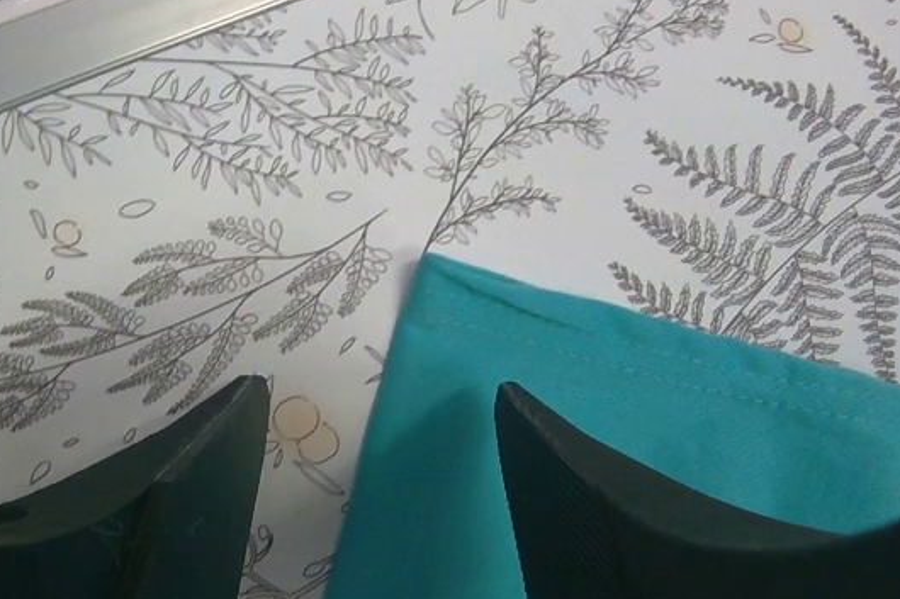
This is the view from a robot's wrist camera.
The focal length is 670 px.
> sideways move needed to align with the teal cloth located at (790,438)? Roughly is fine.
right: 4 inches
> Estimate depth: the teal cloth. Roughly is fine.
7 inches
